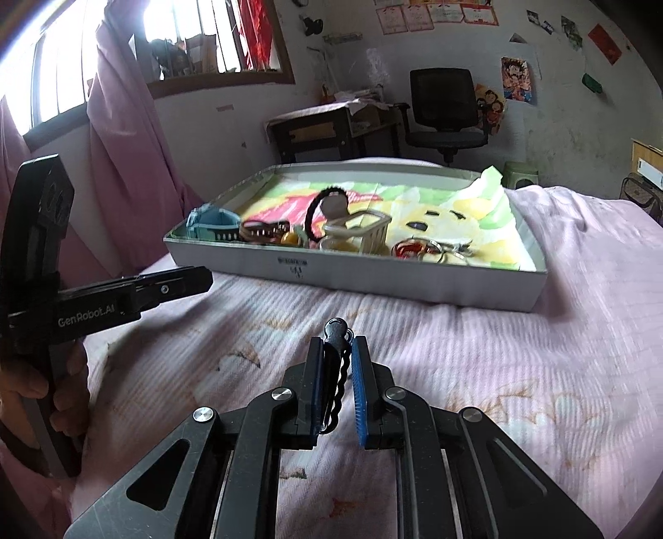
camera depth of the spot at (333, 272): 6.9in
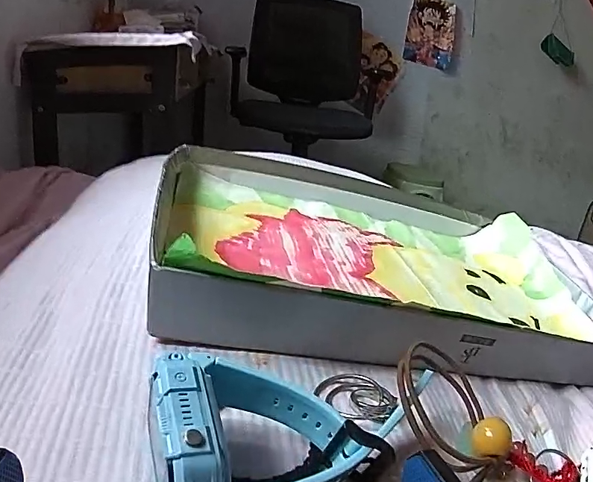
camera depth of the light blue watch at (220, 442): 4.3in
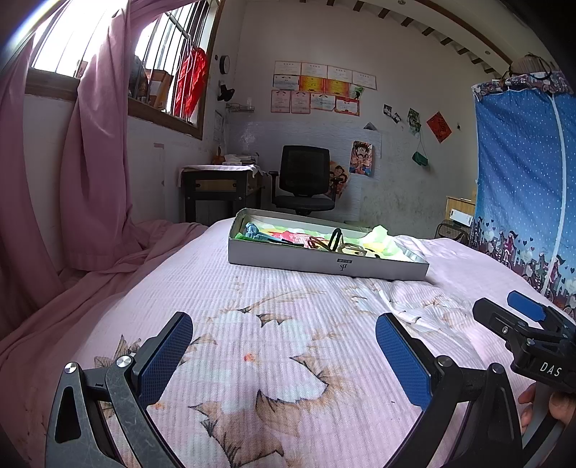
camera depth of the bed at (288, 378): 5.1in
